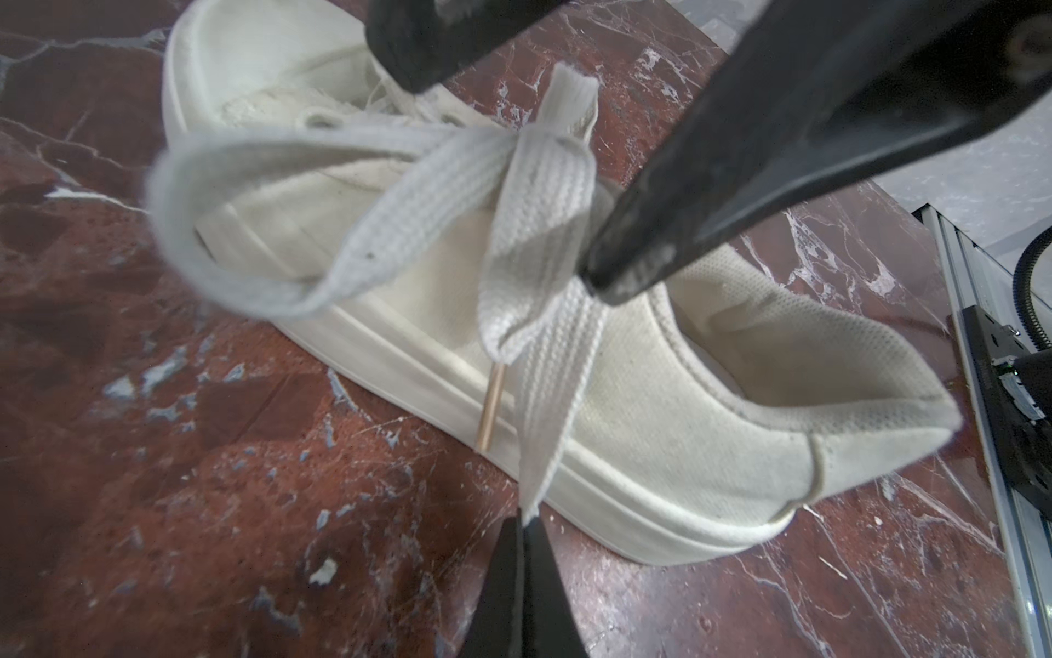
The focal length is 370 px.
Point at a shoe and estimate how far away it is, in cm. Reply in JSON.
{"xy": [403, 186], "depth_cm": 5.9}
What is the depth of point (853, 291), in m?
0.301
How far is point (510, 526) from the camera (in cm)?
8.7
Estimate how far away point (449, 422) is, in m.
0.120
